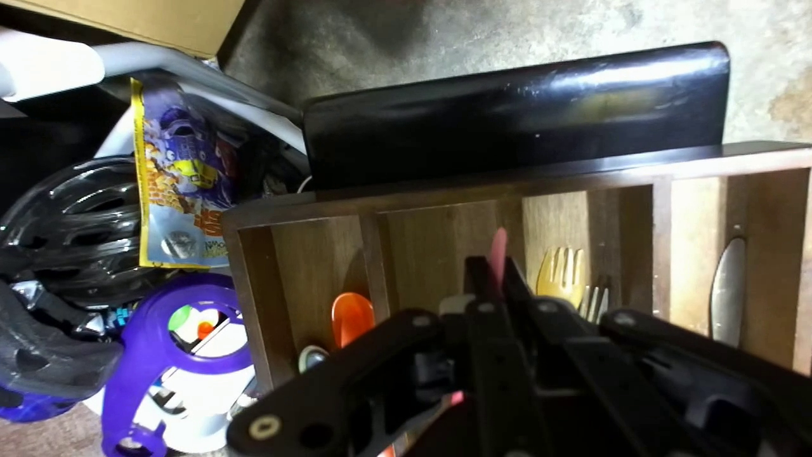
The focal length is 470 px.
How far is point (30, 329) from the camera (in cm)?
57.1
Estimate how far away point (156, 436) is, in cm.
82.2
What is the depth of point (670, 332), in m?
0.115
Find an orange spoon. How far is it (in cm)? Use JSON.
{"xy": [353, 317], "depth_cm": 26.8}
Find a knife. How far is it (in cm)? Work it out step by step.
Pixel: (730, 292)
Edge pixels: (712, 289), (744, 292)
Size in the image = √((744 - 712)² + (292 - 289)²) = 32 px
Physical size ≈ 1.8 cm
Distance from the camera = focal length × physical size / size in the image = 470 × 1.8 / 32 = 26.4 cm
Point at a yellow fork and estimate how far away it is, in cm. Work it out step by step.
Pixel: (561, 272)
Edge pixels: (541, 269), (584, 280)
Size in the image = √((584 - 541)² + (280 - 269)²) = 44 px
Physical size ≈ 2.5 cm
Distance from the camera = focal length × physical size / size in the image = 470 × 2.5 / 44 = 26.7 cm
